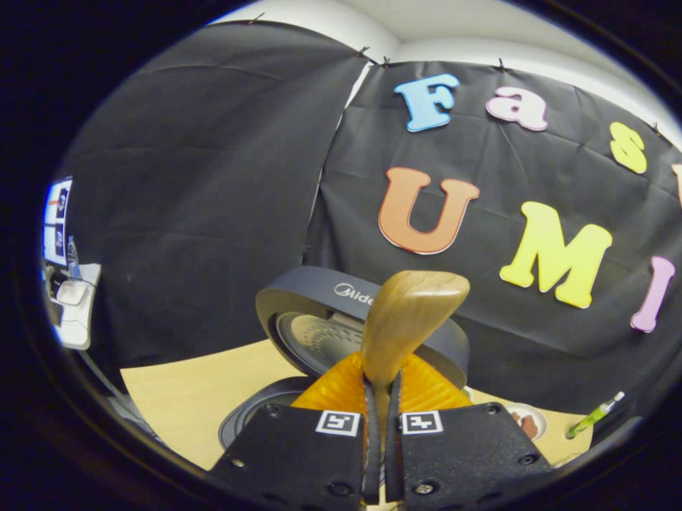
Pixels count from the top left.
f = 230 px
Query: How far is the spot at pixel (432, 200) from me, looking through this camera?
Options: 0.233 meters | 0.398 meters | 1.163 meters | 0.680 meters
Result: 0.680 meters
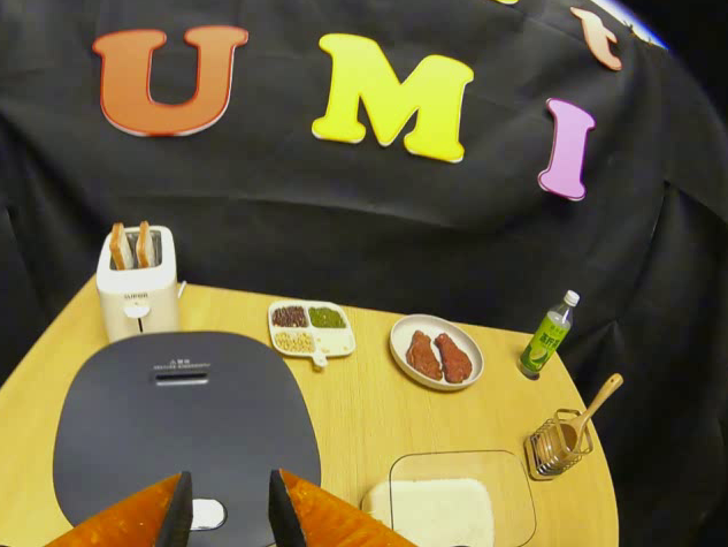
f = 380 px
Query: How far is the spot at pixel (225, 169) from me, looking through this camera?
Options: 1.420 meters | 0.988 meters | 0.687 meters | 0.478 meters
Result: 0.687 meters
